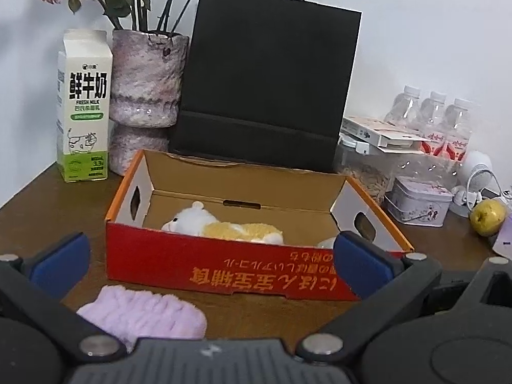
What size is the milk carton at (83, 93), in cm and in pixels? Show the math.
Real size: about 23.4 cm
Opposite edges: (82, 180), (85, 29)
Apparent size = sqrt((85 - 82)^2 + (180 - 29)^2) = 151 px
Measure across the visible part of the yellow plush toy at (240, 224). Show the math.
Real size: about 11.7 cm
Opposite edges: (176, 216), (278, 229)
Apparent size = sqrt((278 - 176)^2 + (229 - 216)^2) = 103 px
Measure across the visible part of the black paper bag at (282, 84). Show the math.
Real size: about 25.0 cm
Opposite edges: (185, 66), (346, 97)
Apparent size = sqrt((346 - 185)^2 + (97 - 66)^2) = 164 px
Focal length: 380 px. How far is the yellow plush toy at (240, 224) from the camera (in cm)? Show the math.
Distance from the camera = focal length * real size / apparent size = 380 * 11.7 / 103 = 43.2 cm
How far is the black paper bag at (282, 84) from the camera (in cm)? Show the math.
Distance from the camera = focal length * real size / apparent size = 380 * 25.0 / 164 = 57.9 cm
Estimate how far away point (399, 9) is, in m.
0.625
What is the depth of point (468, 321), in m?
0.057
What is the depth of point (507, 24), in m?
0.604
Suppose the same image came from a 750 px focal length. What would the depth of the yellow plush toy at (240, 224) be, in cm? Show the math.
Distance from the camera = focal length * real size / apparent size = 750 * 11.7 / 103 = 85.2 cm
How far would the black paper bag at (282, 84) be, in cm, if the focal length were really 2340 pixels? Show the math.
Distance from the camera = focal length * real size / apparent size = 2340 * 25.0 / 164 = 356.7 cm
